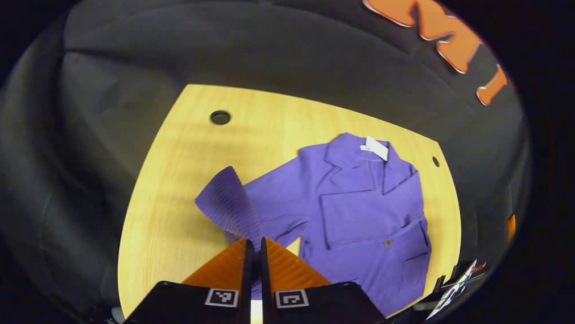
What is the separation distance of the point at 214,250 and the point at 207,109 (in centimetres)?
40.5

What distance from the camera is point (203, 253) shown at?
0.860 feet

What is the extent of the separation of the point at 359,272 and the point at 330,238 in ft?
0.41

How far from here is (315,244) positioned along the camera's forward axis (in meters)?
0.33

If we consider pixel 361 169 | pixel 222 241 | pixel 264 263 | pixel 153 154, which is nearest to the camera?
pixel 264 263

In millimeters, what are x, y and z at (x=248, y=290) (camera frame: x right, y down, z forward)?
(-16, 70, 66)

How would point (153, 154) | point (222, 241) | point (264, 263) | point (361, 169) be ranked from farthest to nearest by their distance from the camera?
point (361, 169) > point (153, 154) > point (222, 241) > point (264, 263)

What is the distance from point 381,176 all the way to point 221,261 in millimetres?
495

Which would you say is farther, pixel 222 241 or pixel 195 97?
pixel 195 97

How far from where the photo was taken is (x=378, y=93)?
49.2 cm

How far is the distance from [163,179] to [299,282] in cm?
35.8

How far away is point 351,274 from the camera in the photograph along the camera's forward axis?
30.4 cm

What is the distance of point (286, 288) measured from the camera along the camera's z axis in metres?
0.07

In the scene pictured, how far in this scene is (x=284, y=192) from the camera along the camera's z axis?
0.37 m

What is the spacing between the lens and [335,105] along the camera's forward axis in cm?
59.4

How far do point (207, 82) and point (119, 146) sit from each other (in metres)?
0.49

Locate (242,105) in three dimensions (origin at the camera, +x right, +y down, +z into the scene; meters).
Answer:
(-0.128, -0.190, 0.496)

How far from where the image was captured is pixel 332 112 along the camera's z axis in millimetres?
583

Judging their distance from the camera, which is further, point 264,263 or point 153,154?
point 153,154

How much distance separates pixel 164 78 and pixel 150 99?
13.6cm

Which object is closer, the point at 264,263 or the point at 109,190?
the point at 264,263

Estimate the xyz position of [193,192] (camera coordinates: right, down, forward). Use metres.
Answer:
(-0.185, 0.069, 0.320)

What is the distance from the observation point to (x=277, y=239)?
310mm
